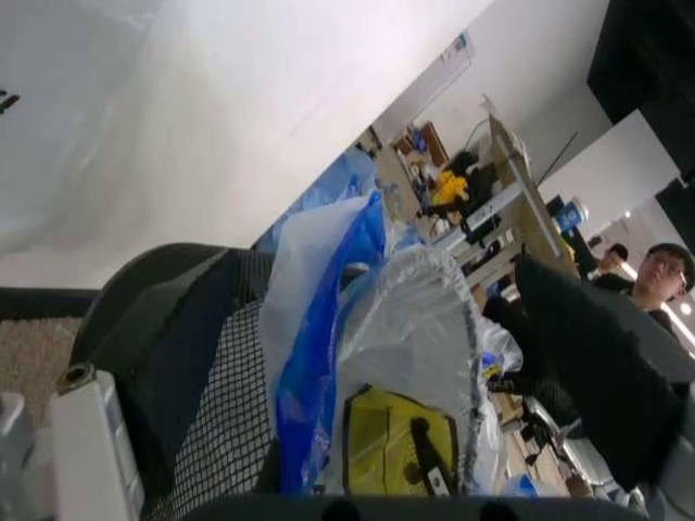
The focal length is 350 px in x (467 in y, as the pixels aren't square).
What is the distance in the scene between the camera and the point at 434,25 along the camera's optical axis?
0.450 metres

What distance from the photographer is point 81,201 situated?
36.5 cm

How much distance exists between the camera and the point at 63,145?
0.274 m

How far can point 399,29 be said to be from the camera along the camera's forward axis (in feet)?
1.388

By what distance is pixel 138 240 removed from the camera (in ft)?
1.518

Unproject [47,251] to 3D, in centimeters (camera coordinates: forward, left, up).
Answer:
(39.1, 33.2, 1.0)

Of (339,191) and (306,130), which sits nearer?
(306,130)

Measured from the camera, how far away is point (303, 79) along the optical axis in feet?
1.320

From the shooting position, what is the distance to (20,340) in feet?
1.437

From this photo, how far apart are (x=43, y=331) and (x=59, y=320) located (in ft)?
0.069

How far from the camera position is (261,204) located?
554mm

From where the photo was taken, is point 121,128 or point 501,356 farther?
point 501,356

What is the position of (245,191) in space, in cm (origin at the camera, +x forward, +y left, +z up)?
(50.7, 14.1, 7.8)

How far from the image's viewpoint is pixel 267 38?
0.338m

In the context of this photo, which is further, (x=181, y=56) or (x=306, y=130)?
(x=306, y=130)

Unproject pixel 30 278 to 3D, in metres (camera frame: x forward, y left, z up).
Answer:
(0.410, 0.367, -0.013)

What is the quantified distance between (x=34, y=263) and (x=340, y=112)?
1.274ft

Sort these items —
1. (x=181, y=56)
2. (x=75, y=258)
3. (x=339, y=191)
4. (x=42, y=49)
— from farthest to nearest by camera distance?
(x=339, y=191)
(x=75, y=258)
(x=181, y=56)
(x=42, y=49)

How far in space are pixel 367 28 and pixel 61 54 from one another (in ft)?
0.936

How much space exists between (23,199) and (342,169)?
64.4 cm

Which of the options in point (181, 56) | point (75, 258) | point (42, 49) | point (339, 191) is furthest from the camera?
point (339, 191)

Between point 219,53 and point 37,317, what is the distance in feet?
1.227

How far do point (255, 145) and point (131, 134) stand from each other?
0.142 m
